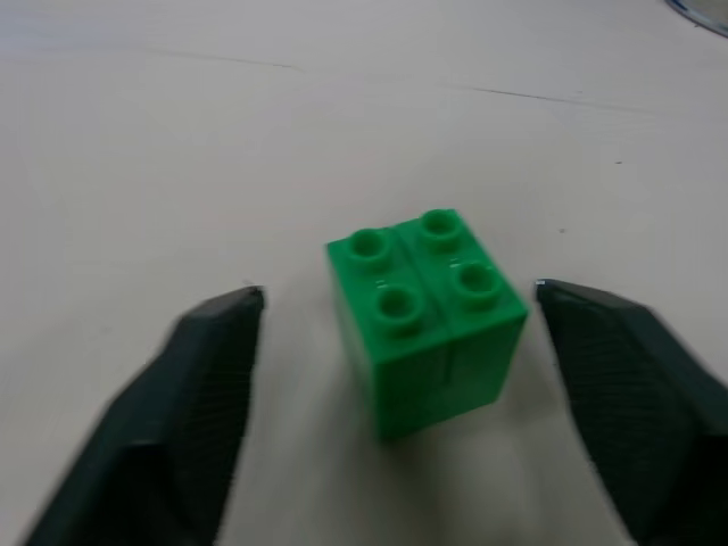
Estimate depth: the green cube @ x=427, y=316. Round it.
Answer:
9 cm.
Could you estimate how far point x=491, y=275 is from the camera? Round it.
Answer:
9 cm.
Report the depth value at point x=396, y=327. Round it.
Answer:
8 cm.
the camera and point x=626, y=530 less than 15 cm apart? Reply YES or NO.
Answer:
YES.
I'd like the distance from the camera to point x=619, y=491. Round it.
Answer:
7 cm.
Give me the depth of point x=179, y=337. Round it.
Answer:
7 cm.
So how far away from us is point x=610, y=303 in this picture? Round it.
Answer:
8 cm.
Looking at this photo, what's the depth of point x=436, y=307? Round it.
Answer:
9 cm.
